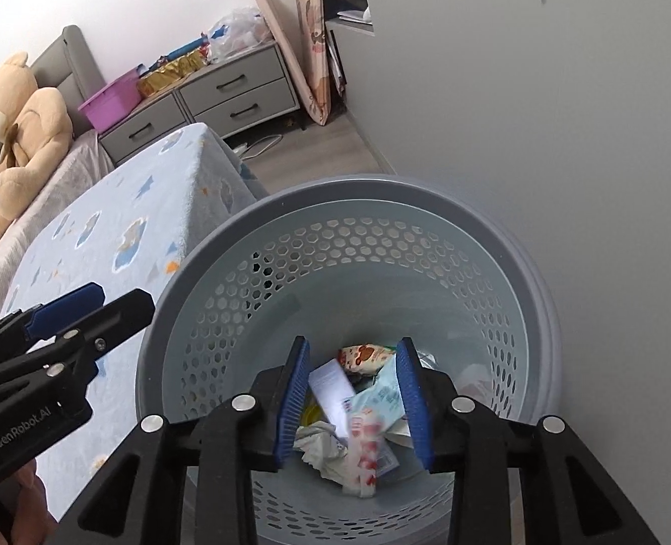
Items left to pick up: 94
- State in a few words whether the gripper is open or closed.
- It is open.
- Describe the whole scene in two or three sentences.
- A black gripper with blue finger pads is held over a round grey basket with perforated sides, which has crumpled wrappers and paper at the bottom. To the left is a bed with a light blue patterned cover and a large tan teddy bear. Behind it stands a grey drawer unit with a pink-purple bin and bags on top, near a grey wall.
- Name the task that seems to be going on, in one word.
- Tidying
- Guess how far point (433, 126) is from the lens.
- About 47.5 cm.
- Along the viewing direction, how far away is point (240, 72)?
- I'd say 104.0 cm.
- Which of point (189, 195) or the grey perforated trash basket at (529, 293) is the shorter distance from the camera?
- It looks like the grey perforated trash basket at (529, 293) is nearer.
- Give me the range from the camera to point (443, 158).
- 49.3 cm or so.
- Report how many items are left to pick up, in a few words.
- 94 items
